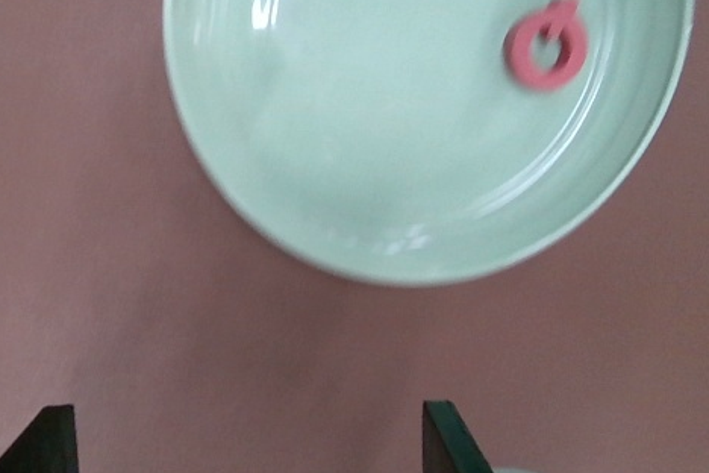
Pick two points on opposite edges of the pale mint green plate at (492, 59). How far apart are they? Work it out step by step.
True span ≈ 19.6 cm
Edges: (167, 59), (682, 59)
Apparent span = 682 - 167 = 515 px
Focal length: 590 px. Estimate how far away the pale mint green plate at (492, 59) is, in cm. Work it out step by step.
Distance from the camera = focal length * true span / apparent span = 590 * 19.6 / 515 = 22.5 cm
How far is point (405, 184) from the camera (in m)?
0.25
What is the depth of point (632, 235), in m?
0.27
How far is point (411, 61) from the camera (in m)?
0.24
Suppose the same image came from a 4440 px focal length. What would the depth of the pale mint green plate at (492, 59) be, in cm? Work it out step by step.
Distance from the camera = focal length * true span / apparent span = 4440 * 19.6 / 515 = 169.0 cm
